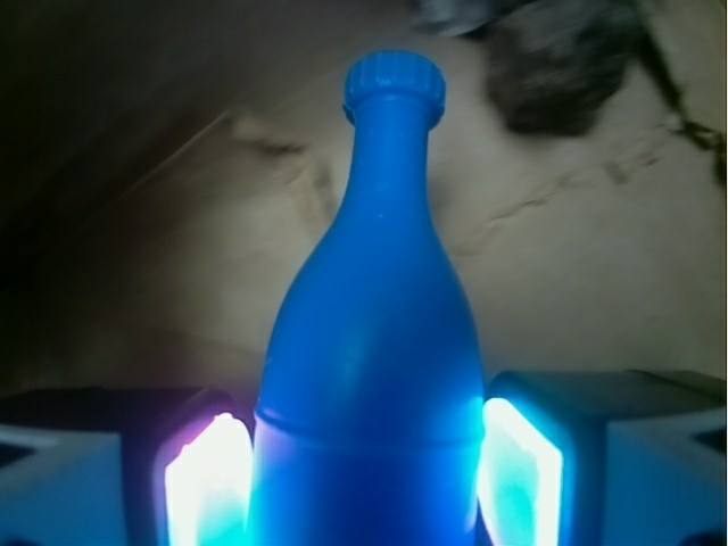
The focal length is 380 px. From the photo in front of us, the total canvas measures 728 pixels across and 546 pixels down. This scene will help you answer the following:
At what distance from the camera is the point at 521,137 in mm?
98

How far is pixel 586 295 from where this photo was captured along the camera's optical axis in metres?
0.10

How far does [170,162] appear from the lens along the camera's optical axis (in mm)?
103

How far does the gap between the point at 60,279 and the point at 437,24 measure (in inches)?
5.04

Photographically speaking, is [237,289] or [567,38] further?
[237,289]

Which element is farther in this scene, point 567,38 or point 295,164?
point 295,164

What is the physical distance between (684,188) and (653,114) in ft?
0.07

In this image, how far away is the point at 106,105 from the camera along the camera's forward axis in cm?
10.4

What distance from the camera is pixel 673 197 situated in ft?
0.31

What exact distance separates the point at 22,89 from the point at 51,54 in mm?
15

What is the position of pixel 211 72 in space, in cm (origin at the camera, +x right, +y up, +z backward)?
(-3.8, 5.8, -10.2)

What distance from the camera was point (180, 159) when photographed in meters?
0.10

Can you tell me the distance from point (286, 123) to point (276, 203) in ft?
0.07

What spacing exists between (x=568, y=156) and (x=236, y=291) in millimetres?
96

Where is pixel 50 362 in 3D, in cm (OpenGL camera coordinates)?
(-8.6, -2.5, -10.4)

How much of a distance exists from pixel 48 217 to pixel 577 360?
0.504ft

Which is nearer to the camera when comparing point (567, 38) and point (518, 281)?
point (567, 38)

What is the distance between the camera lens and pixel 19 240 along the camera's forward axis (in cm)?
10.5

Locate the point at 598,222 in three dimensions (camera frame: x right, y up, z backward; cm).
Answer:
(6.7, 1.5, -9.6)

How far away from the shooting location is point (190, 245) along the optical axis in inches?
4.01

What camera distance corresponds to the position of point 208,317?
10.1 cm
